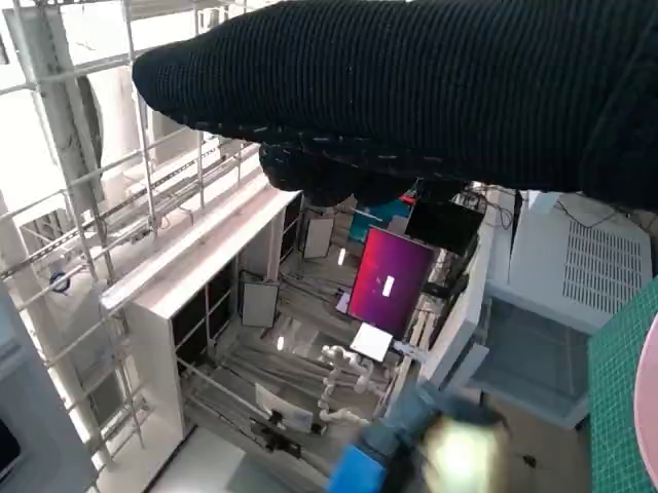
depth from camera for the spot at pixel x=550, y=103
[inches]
Around 2.1 inches.

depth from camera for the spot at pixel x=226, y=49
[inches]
Around 2.7 inches.

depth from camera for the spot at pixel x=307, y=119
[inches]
Around 2.7 inches.

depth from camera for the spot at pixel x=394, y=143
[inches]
Around 2.6 inches.

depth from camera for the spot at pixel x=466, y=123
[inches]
Around 2.3 inches.

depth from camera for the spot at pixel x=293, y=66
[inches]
Around 2.6 inches.

